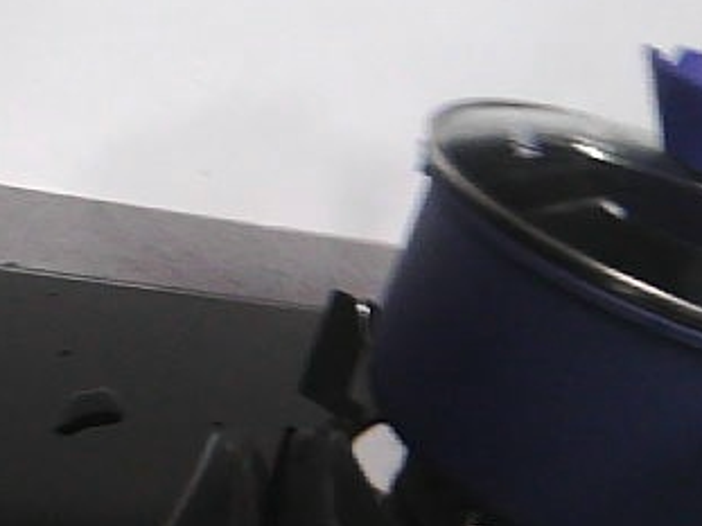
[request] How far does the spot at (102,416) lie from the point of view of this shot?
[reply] about 16.9 inches
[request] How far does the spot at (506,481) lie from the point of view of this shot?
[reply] about 12.7 inches
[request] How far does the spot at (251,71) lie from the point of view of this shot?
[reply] about 22.6 inches
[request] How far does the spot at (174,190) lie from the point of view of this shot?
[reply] about 23.6 inches
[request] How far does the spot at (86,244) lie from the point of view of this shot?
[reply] about 21.4 inches
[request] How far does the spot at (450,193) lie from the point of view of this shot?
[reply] about 13.0 inches
